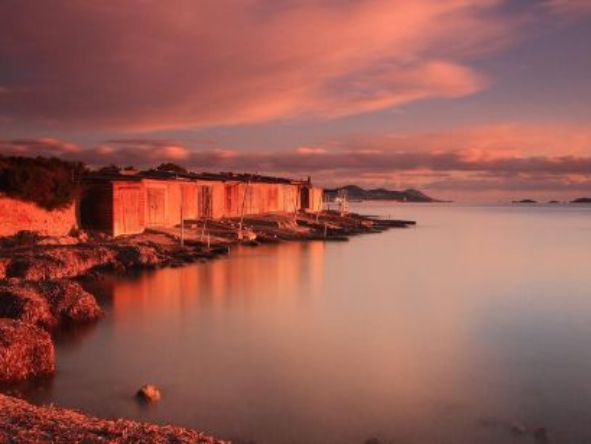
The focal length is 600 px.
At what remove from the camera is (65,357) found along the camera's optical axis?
15.4 m

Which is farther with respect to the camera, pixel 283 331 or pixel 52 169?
pixel 52 169

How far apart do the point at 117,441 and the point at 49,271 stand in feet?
61.3

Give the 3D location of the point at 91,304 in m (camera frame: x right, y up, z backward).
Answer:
(-6.46, -2.62, -19.47)

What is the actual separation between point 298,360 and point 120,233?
23.8m

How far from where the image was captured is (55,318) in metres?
18.1

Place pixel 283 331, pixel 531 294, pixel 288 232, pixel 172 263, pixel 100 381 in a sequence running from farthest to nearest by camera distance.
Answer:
pixel 288 232, pixel 172 263, pixel 531 294, pixel 283 331, pixel 100 381

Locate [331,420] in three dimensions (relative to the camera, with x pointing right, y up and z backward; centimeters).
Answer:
(73, -393, -1181)

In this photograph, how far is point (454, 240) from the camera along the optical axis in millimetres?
62192

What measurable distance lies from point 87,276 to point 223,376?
14424mm

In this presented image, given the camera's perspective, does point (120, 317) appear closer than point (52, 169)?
Yes

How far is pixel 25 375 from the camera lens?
524 inches

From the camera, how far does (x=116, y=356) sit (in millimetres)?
16062

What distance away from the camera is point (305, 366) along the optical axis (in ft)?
51.5

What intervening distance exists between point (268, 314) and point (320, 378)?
8.37m

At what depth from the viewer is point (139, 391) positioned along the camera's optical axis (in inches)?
517

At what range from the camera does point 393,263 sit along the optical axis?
40502 mm

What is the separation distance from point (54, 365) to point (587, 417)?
11840 mm

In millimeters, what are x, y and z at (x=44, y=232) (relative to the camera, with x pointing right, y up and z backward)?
(-13424, -545, -32955)

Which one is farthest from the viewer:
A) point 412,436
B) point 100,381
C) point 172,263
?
point 172,263

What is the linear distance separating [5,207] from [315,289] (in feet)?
52.1

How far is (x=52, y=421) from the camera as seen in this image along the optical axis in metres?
8.82

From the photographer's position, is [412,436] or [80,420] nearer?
[80,420]
